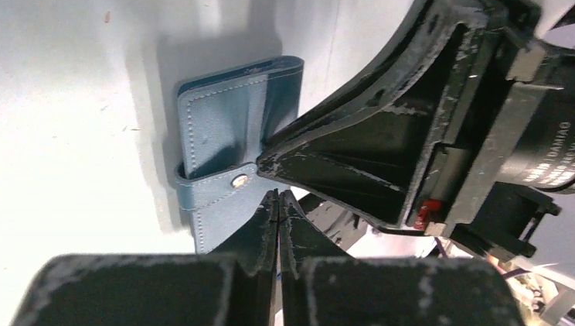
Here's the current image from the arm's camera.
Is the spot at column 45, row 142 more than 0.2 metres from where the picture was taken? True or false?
False.

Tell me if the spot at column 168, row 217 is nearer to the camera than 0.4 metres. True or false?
True.

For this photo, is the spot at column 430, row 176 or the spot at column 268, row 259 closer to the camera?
spot at column 268, row 259

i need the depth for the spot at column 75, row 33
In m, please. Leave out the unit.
0.111

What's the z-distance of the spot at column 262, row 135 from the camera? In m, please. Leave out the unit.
0.183

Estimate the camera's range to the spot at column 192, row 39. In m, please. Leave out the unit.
0.143

